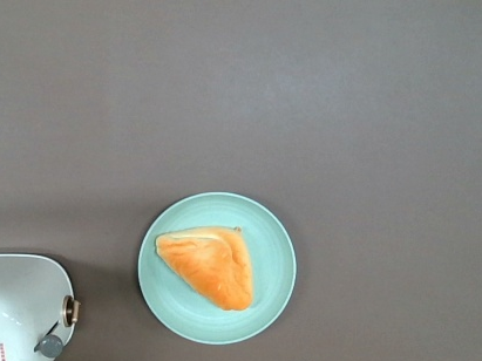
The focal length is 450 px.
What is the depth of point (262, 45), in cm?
55.5
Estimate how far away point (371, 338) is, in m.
0.607
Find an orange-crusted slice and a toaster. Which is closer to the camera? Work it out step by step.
Orange-crusted slice: at (209, 258), depth ≈ 55.0 cm
Toaster: at (15, 302), depth ≈ 46.3 cm
Compare the depths: 46.3 < 55.0
Closer: toaster
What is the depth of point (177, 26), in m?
0.555
